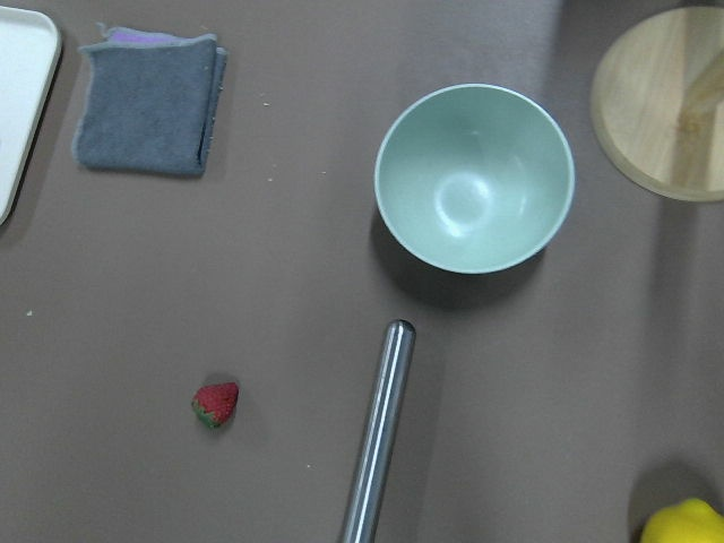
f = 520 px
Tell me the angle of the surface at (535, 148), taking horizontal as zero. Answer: 63 deg.
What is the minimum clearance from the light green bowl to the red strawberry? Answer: 170 mm.
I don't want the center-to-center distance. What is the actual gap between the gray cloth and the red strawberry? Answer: 175 mm.
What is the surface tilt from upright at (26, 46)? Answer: 89 deg.
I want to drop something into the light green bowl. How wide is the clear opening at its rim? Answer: 126 mm.
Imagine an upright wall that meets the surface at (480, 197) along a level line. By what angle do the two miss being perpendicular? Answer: 1 deg.
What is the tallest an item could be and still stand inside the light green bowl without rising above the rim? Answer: 50 mm.
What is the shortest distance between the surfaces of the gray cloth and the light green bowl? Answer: 160 mm.
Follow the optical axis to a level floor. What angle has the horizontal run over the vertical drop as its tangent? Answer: 12 deg.
